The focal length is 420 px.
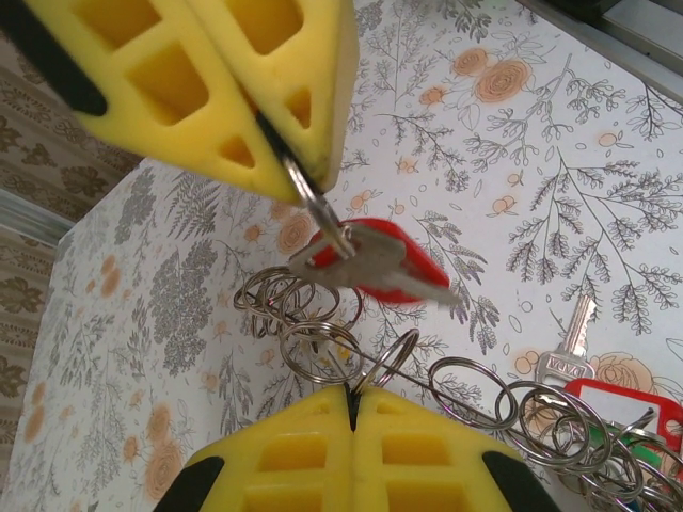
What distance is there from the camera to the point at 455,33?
355 millimetres

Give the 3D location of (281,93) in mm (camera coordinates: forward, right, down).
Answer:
(68, -10, -27)

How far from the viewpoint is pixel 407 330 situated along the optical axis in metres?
0.263

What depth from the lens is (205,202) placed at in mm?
476

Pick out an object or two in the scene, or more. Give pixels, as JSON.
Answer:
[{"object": "red-headed key", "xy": [374, 261]}, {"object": "small ring", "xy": [311, 196]}]

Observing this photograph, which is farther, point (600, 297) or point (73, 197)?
point (73, 197)

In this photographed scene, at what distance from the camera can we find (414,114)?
1.122 ft

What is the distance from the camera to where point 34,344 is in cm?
61.9

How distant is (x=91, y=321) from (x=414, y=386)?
446 millimetres

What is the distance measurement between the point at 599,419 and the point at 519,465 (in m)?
0.153

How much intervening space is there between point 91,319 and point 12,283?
0.245 meters

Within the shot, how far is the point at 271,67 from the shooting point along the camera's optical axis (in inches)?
2.62

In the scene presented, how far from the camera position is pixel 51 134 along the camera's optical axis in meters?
0.635

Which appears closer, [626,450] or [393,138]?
[626,450]

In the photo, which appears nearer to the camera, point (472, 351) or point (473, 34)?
point (472, 351)

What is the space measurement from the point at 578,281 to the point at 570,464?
9.0cm

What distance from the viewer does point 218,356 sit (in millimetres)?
352

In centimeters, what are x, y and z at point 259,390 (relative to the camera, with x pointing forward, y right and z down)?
(30.9, -6.4, 10.0)
